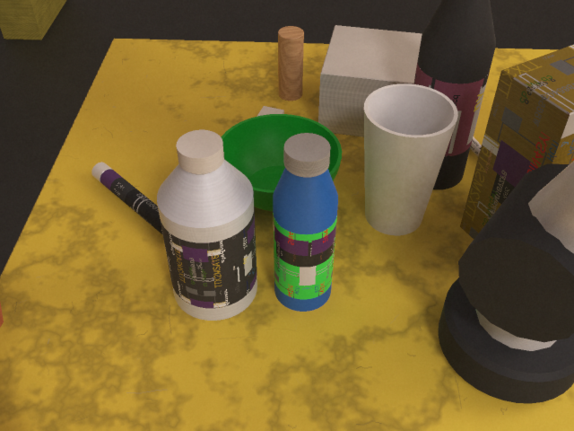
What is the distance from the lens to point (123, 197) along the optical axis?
0.579m

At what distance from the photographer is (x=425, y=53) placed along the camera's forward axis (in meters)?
0.527

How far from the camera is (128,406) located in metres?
0.444

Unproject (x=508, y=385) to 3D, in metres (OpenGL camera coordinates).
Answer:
(0.147, -0.113, -0.432)

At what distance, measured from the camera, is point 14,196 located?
1700 millimetres

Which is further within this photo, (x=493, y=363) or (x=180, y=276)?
(x=180, y=276)

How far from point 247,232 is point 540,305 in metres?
0.195

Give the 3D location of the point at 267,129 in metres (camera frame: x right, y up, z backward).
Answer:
(-0.018, 0.081, -0.616)

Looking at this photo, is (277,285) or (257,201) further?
(257,201)

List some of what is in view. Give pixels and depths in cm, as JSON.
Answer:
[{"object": "marker", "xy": [128, 194], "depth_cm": 57.6}]

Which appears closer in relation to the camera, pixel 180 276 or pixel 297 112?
pixel 180 276

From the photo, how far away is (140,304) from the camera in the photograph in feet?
1.664

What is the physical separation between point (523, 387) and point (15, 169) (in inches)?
64.56

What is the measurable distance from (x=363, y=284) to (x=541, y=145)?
17.0 cm

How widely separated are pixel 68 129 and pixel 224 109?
4.422 ft

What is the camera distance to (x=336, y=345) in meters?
0.481

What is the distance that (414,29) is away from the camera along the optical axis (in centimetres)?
235.4

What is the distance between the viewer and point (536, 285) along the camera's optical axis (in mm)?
375
